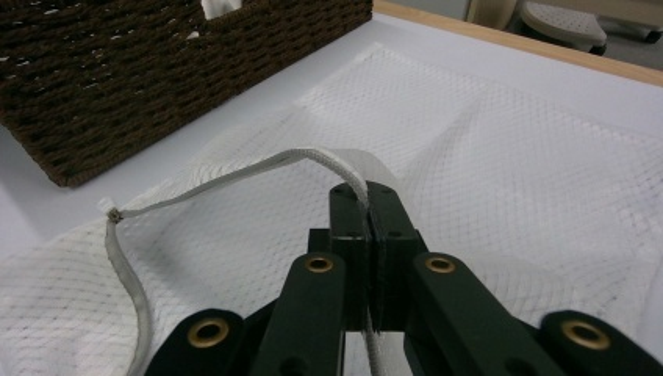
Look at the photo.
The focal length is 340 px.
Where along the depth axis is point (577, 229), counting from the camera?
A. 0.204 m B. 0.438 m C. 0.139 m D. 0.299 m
A
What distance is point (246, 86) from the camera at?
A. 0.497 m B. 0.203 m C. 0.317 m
C
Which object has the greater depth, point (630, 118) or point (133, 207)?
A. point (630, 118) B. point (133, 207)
A
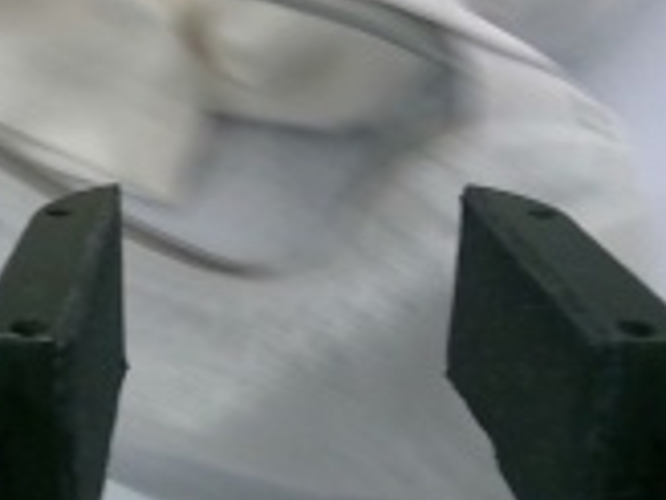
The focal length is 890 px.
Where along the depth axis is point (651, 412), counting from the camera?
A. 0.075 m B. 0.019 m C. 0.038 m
A
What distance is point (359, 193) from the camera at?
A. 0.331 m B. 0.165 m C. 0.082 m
B
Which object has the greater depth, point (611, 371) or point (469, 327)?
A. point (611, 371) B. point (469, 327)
B
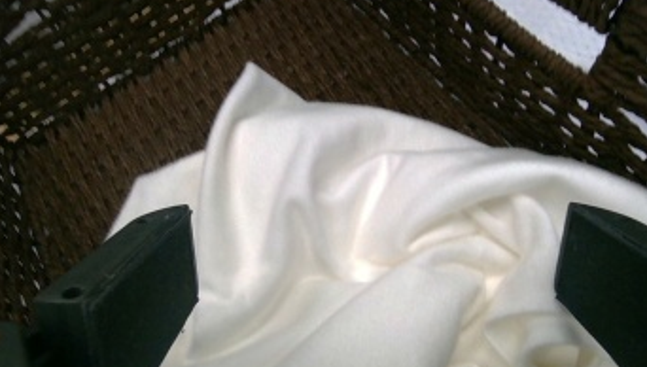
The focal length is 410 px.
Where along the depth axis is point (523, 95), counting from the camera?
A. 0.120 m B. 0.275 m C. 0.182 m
C
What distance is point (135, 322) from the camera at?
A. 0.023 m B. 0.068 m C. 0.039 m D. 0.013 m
B
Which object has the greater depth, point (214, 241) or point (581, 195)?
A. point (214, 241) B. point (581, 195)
A
